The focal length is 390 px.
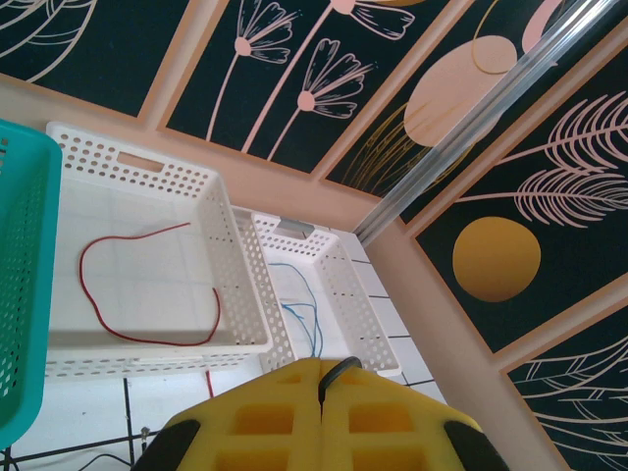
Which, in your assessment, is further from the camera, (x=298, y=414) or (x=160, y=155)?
(x=160, y=155)

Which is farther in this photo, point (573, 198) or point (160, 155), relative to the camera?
point (573, 198)

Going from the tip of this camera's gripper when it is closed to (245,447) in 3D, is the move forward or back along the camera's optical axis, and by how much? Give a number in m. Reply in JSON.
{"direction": "back", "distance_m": 0.034}

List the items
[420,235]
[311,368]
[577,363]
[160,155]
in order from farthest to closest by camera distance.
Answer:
[420,235]
[577,363]
[160,155]
[311,368]

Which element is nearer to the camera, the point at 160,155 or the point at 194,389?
the point at 194,389

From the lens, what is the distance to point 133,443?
390mm

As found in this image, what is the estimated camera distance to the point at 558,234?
2.362ft

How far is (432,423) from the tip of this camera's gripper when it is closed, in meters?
0.035

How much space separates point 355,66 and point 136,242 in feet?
1.460

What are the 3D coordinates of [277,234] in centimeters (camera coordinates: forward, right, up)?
(69.3, -6.2, 0.7)

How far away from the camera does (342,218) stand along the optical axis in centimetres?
97.5

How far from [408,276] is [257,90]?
0.561m

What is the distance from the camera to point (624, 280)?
2.103ft

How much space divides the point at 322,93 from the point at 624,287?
0.601 metres

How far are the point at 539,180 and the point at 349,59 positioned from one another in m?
0.442

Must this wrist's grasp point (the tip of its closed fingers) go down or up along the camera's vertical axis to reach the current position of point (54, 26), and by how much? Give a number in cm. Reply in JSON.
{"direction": "up", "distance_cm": 28.0}

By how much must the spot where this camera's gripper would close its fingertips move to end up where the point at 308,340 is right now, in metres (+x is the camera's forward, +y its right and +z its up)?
(0.545, -0.007, -0.134)

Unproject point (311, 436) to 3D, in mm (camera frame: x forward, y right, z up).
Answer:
(61, 0, -31)

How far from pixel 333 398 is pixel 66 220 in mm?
551

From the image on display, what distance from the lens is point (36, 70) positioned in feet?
1.551

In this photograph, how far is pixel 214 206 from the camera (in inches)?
25.32

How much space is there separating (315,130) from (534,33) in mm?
458

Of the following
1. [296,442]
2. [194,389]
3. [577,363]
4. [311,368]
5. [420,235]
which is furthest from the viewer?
[420,235]

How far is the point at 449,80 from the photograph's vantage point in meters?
0.747

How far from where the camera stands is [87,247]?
502mm

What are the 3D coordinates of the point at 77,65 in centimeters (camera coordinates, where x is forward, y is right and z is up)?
(48.5, -29.7, 21.8)

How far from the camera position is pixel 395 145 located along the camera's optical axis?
0.837 metres
